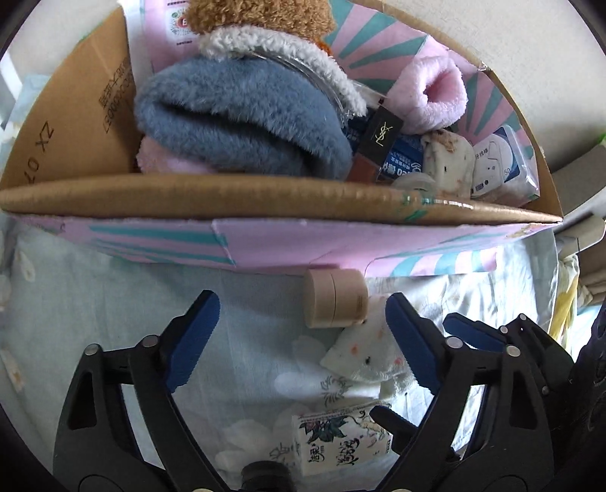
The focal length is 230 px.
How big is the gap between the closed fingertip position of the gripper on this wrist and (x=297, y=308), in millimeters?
6

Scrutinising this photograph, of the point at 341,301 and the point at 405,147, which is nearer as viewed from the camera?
the point at 341,301

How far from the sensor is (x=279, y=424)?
0.113 meters

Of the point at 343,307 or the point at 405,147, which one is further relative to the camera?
the point at 405,147

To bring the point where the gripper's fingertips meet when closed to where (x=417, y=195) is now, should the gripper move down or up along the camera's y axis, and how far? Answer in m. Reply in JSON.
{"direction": "up", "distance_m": 0.049}

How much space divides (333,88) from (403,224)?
82 millimetres

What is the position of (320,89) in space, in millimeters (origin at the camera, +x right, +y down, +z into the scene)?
(9, -76, 90)

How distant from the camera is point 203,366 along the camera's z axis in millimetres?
113

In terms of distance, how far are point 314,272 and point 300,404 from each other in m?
0.084

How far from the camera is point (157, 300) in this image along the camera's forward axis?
11.6cm

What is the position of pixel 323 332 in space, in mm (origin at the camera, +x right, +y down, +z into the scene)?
(14, 50, 135)

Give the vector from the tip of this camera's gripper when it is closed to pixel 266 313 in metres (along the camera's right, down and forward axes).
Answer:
(-0.020, 0.003, 0.001)

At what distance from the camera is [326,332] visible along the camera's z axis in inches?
5.33

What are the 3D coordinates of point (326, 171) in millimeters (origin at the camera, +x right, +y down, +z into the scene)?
(12, -37, 106)

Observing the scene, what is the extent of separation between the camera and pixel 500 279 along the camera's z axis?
196 millimetres

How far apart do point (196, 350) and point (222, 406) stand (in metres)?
0.061

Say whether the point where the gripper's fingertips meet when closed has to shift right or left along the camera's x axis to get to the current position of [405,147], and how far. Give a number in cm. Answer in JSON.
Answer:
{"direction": "right", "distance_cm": 8.6}

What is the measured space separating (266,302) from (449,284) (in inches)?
5.94

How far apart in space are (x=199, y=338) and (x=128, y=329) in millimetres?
66

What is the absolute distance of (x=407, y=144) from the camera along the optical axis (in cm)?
16.5

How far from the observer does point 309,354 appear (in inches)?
5.13

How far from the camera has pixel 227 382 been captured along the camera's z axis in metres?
0.114

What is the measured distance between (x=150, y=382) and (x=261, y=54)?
0.423ft

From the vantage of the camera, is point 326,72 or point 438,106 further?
point 438,106

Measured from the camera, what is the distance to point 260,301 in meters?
0.132
